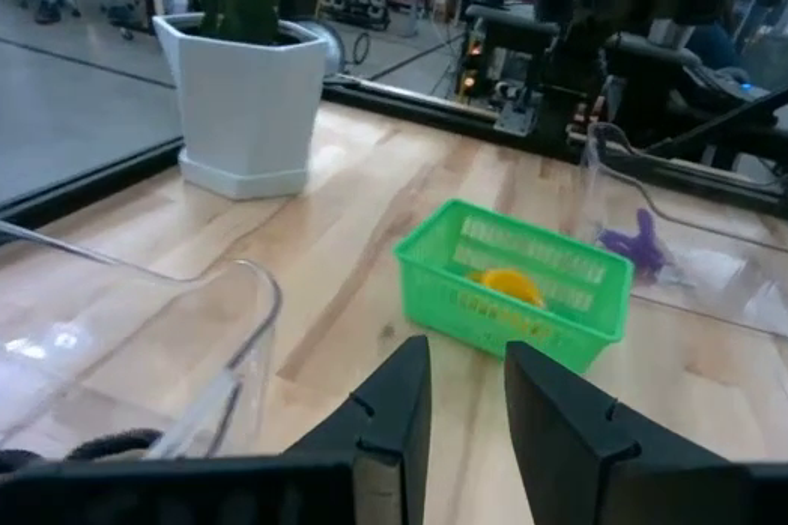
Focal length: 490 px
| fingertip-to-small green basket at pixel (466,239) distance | 31.4cm |
